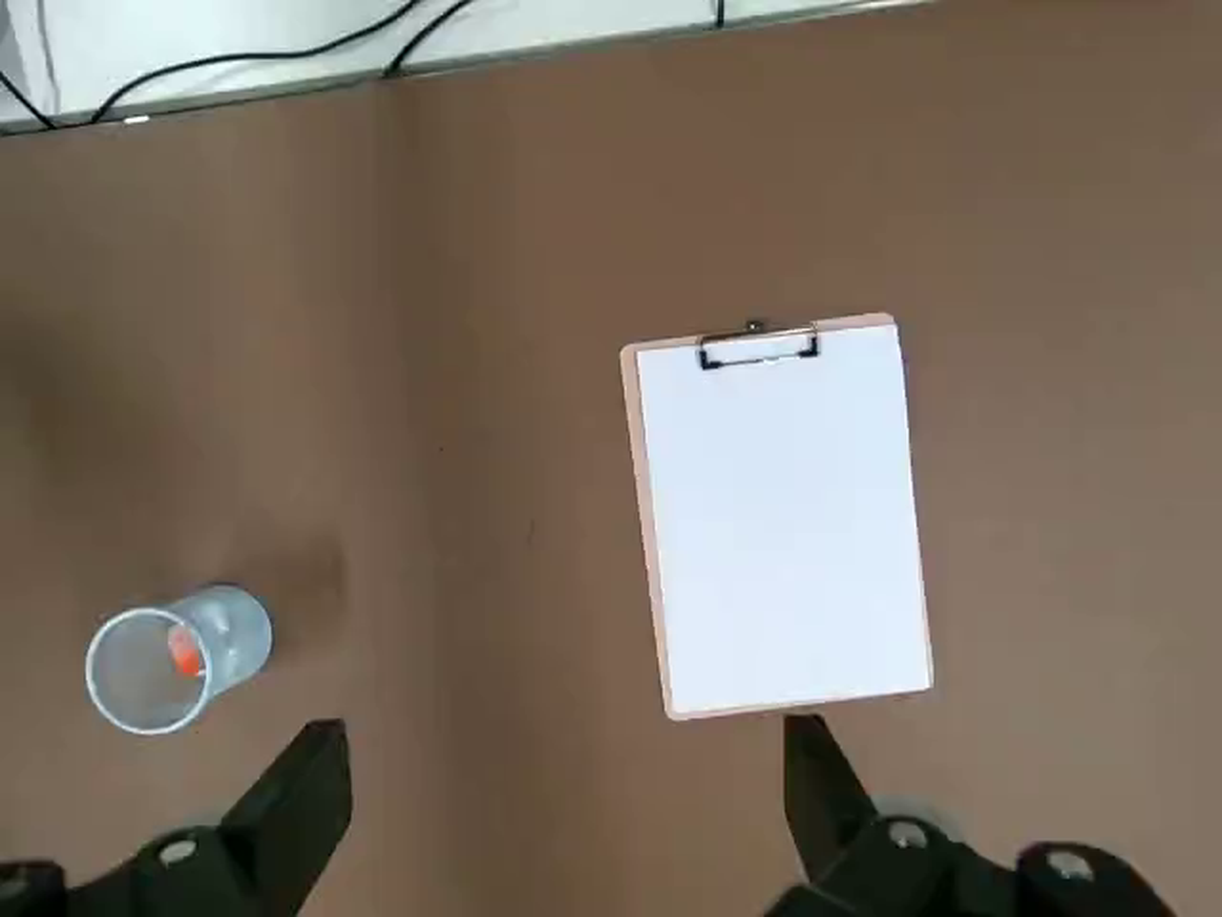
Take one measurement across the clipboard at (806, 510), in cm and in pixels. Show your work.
True size ≈ 22.2 cm
Endpoints: (643, 530), (914, 497)
Size in pixels = sqrt((914 - 643)^2 + (530 - 497)^2) = 273 px
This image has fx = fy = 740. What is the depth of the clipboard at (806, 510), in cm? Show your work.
Distance from the camera = focal length * true size / size in pixels = 740 * 22.2 / 273 = 60.2 cm
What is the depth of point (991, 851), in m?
0.607
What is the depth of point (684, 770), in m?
0.608
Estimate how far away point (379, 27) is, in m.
0.599
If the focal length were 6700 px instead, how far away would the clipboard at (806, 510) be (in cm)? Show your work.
Distance from the camera = focal length * true size / size in pixels = 6700 * 22.2 / 273 = 544.8 cm
